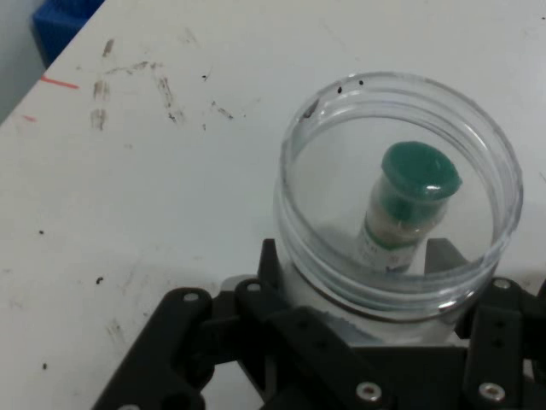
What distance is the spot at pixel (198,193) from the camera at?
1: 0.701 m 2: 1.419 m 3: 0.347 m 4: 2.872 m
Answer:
3
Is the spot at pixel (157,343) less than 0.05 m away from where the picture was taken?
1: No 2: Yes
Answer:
1
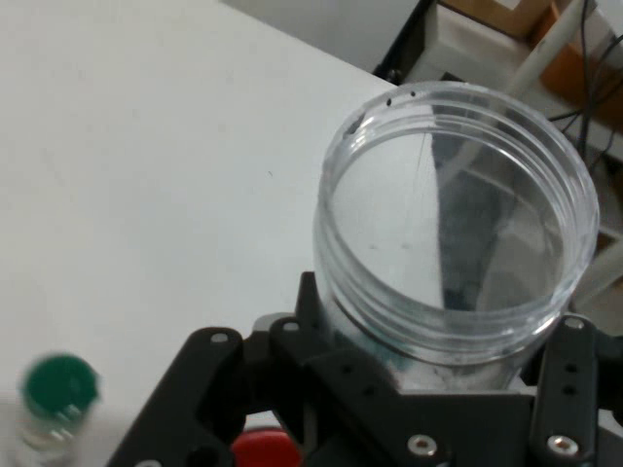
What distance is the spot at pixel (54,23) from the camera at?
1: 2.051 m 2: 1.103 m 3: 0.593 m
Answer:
3
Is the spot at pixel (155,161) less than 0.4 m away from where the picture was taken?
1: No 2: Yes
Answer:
1
